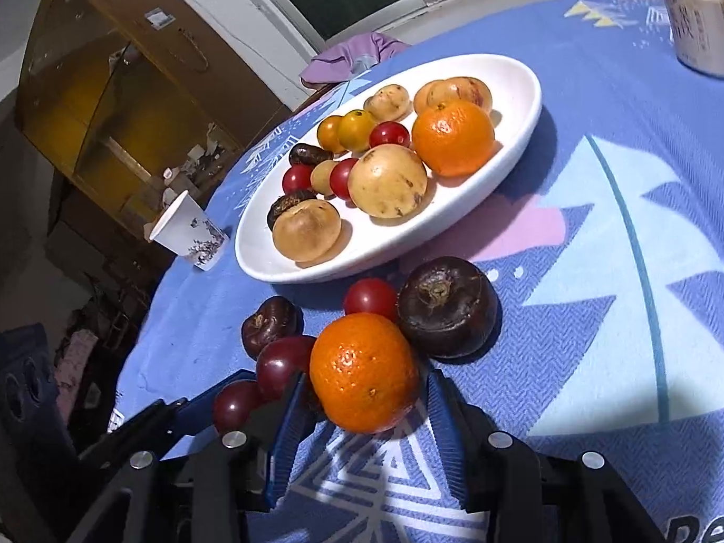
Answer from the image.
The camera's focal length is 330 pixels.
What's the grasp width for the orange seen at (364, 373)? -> around 38 mm
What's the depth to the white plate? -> around 134 mm
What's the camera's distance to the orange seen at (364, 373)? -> around 104 mm
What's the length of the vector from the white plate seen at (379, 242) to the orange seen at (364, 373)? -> around 56 mm
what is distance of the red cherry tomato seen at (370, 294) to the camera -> around 143 mm
